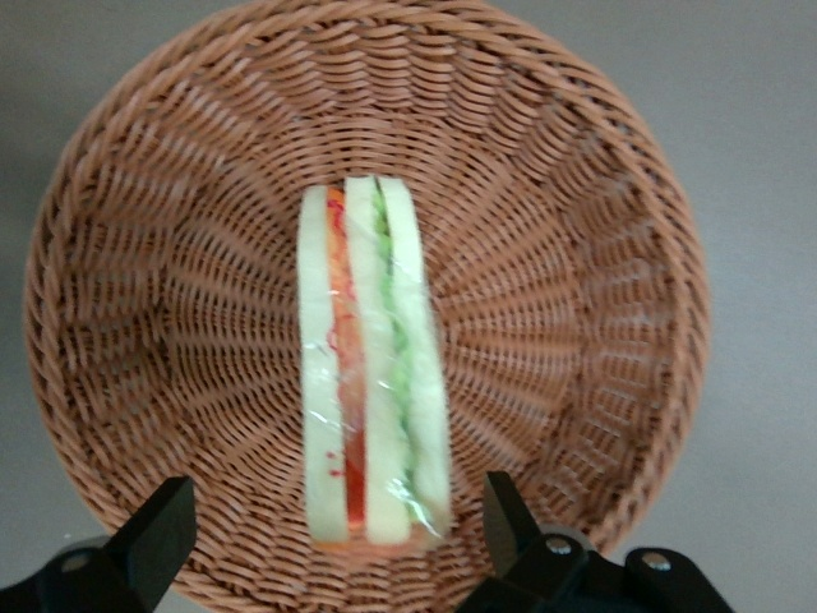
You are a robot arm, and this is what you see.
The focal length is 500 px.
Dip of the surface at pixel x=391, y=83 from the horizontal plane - 66°
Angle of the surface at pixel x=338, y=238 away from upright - 47°
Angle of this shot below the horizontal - 81°
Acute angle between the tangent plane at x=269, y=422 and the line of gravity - 89°
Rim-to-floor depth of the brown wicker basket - 47 mm
